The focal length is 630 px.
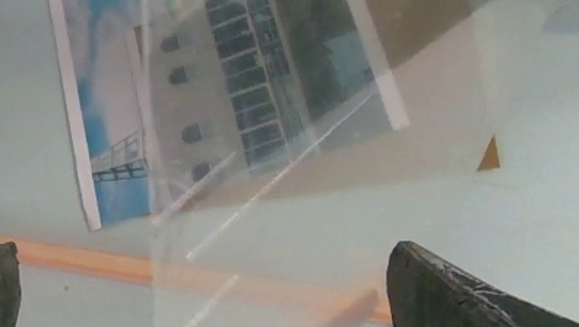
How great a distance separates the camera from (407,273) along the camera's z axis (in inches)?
5.44

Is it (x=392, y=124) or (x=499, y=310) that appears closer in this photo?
(x=499, y=310)

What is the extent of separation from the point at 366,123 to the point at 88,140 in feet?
0.858

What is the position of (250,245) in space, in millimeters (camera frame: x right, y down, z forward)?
(-34, 70, 530)

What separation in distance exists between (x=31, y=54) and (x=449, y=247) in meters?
0.449

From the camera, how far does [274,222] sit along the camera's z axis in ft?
1.741

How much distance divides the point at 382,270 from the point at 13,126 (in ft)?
1.275

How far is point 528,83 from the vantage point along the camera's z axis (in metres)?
0.519

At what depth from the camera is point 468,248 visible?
1.630ft

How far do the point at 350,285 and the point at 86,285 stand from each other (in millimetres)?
235

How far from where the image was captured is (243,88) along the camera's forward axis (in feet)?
1.859

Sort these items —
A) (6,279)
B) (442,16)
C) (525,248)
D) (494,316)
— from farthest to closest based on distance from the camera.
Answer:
(442,16) > (525,248) > (6,279) > (494,316)

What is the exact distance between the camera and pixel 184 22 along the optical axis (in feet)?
1.958

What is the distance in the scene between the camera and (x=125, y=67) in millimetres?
599

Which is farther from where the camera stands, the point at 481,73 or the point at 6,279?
the point at 481,73

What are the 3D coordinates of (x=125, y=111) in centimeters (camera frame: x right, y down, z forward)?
(-15.7, -4.9, 58.7)

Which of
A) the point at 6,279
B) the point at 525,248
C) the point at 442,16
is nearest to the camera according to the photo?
the point at 6,279

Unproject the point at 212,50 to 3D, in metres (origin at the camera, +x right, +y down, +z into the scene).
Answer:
(-0.072, -0.105, 0.582)

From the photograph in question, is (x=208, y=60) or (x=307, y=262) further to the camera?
(x=208, y=60)

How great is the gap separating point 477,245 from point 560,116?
11.8 cm

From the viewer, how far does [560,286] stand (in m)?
0.479

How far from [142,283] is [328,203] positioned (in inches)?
6.94

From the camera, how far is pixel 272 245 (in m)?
0.526
